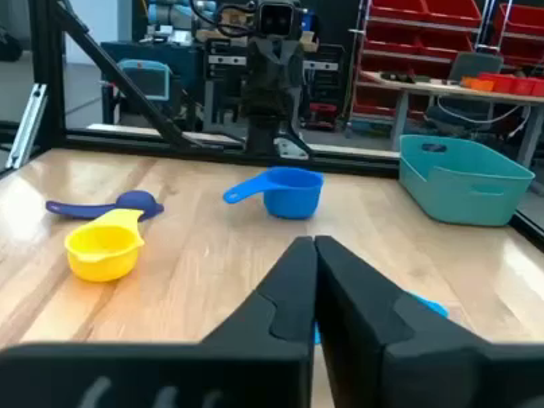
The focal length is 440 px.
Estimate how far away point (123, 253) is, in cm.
38.6
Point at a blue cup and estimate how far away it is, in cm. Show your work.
Position in the image: (288, 185)
Endpoints: (243, 182), (318, 199)
Apparent size = √((318 - 243)² + (199 - 182)²) = 77 px
Physical size ≈ 9.8 cm
Distance = focal length × physical size / apparent size = 440 × 9.8 / 77 = 56.0 cm
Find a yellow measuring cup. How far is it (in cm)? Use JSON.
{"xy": [103, 244], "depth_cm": 42.6}
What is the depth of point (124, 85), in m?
0.704
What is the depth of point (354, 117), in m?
3.698
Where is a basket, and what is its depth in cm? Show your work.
Position in the image: (462, 181)
Endpoints: (401, 175), (527, 188)
Apparent size = √((527 - 401)² + (188 - 175)²) = 127 px
Physical size ≈ 17.7 cm
Distance = focal length × physical size / apparent size = 440 × 17.7 / 127 = 61.3 cm
